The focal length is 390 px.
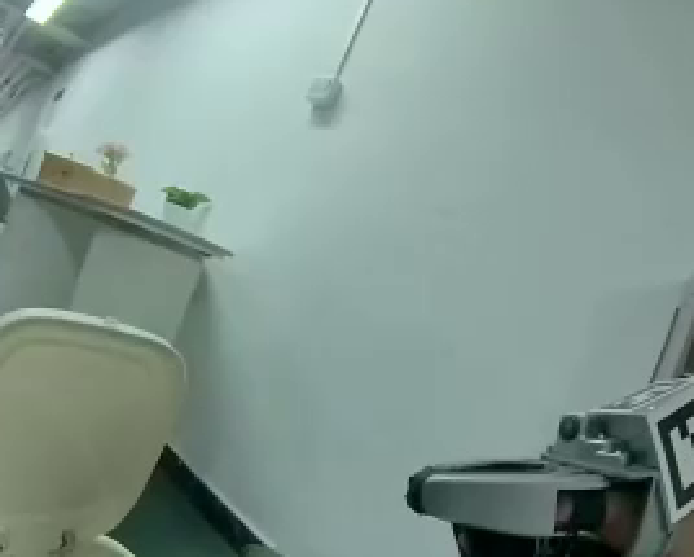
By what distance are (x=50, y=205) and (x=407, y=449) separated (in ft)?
4.468

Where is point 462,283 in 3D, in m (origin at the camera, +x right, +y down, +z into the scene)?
(0.257, 0.008, 0.893)

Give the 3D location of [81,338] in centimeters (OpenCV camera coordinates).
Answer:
(-19.8, 3.9, 24.7)

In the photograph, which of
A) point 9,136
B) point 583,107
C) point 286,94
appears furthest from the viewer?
point 9,136

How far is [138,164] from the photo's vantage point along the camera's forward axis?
185.4cm

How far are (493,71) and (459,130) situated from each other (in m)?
0.200

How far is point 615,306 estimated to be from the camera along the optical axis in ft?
2.392

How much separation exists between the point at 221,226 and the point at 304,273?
439 millimetres

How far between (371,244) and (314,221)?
208 millimetres

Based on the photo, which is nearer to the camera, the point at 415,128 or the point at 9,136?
the point at 415,128

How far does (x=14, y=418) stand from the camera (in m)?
0.212

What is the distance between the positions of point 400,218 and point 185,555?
41.57 inches

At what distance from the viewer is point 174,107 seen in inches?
71.60

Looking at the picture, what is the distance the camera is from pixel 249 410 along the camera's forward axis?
41.68 inches

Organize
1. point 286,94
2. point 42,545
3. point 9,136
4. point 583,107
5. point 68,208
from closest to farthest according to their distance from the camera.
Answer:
point 42,545 → point 583,107 → point 68,208 → point 286,94 → point 9,136

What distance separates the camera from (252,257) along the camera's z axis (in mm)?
1233

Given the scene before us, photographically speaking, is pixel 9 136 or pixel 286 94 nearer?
pixel 286 94

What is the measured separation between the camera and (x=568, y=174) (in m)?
0.849

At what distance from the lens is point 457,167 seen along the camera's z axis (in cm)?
98.3

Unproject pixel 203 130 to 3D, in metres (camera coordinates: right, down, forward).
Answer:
(-0.592, -0.660, 1.605)

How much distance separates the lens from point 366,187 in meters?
1.095

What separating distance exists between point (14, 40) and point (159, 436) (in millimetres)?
6017

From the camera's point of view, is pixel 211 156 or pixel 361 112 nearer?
pixel 361 112
